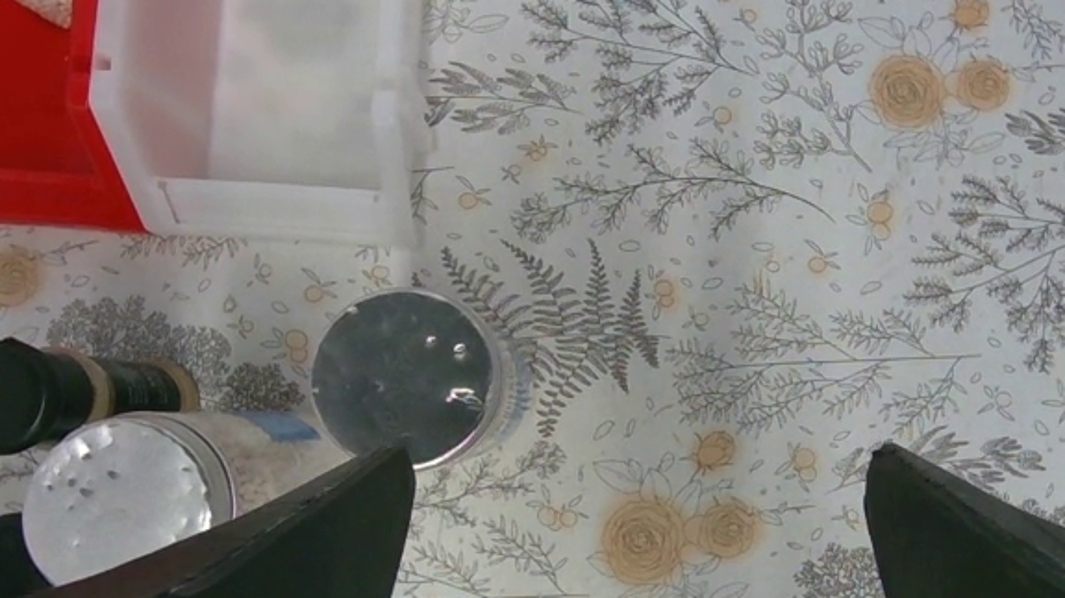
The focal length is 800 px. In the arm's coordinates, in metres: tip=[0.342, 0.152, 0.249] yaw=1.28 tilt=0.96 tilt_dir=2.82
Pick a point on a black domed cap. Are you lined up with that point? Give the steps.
Black domed cap: pixel (12, 391)
Spot straight below the gripper: (622, 442)
Gap right in the image: about -0.217 m
Gap up in the image: about 0.020 m
Image right, in the arm's axes = (cos(yaw), sin(yaw)) = (cos(1.28), sin(1.28)) = (0.287, 0.958)
Image up, in the arm's axes = (-sin(yaw), cos(yaw)) = (-0.958, 0.287)
Move = gap right * image right + gap up * image up = -0.217 * (0.287, 0.958) + 0.020 * (-0.958, 0.287) = (-0.081, -0.202) m
Goal = tip + move = (0.342, 0.152) + (-0.081, -0.202) = (0.261, -0.050) m
Length of the move = sqrt((-0.081)^2 + (-0.202)^2) = 0.218 m
Lined up (within 0.02 m)? 0.218 >= 0.02, so no
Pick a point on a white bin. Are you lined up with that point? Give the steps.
White bin: pixel (258, 95)
Spot straight below the gripper: (622, 442)
Gap right in the image: about -0.180 m
Gap up in the image: about 0.172 m
Image right, in the arm's axes = (cos(yaw), sin(yaw)) = (cos(1.28), sin(1.28)) = (0.287, 0.958)
Image up, in the arm's axes = (-sin(yaw), cos(yaw)) = (-0.958, 0.287)
Move = gap right * image right + gap up * image up = -0.180 * (0.287, 0.958) + 0.172 * (-0.958, 0.287) = (-0.216, -0.123) m
Goal = tip + move = (0.342, 0.152) + (-0.216, -0.123) = (0.126, 0.029) m
Length of the move = sqrt((-0.216)^2 + (-0.123)^2) = 0.249 m
Lined up (within 0.02 m)? 0.249 >= 0.02, so no
